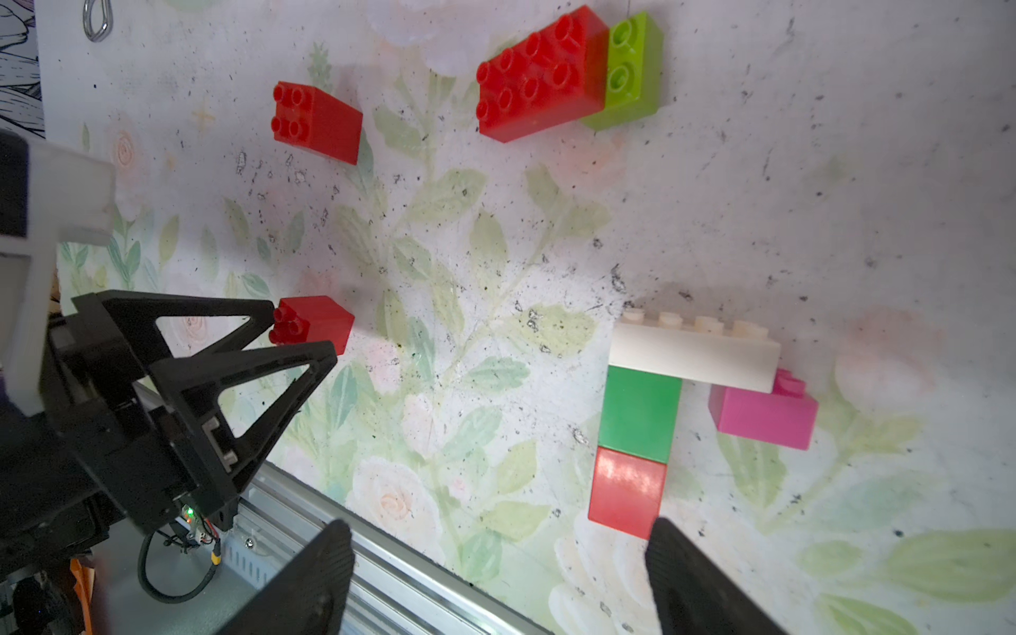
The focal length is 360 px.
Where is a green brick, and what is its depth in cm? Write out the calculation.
Location: (640, 395)
Edge pixels: (631, 454), (646, 372)
Span in pixels = √((646 - 631)² + (454 - 372)²) = 83 px
Physical span ≈ 3.7 cm
Depth = focal length × physical span / span in pixels = 360 × 3.7 / 83 = 16.0 cm
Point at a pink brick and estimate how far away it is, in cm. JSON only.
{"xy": [774, 417], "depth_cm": 14.2}
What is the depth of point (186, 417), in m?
0.14
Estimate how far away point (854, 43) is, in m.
0.14
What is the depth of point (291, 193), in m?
0.28
